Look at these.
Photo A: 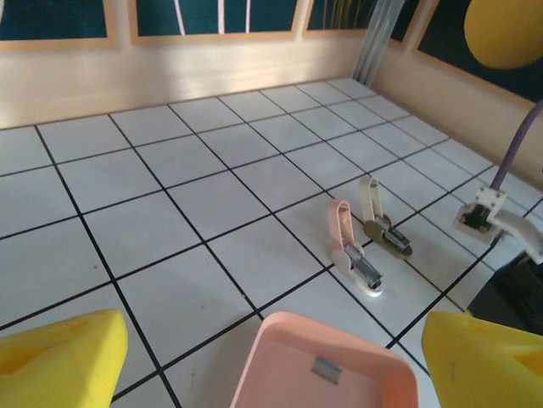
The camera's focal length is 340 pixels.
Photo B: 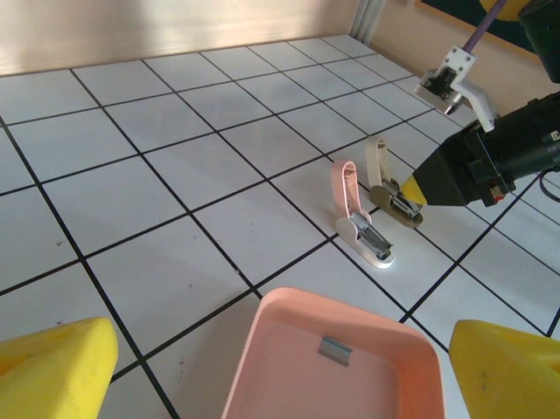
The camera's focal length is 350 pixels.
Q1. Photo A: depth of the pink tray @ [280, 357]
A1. 295 millimetres

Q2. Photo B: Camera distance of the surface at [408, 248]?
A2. 366 millimetres

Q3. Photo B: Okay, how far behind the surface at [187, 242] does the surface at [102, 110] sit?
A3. 102 millimetres

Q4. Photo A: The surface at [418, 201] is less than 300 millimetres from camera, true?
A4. No

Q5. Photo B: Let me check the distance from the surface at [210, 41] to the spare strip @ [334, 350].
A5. 529 millimetres

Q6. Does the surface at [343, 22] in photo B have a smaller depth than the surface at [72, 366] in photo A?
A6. No

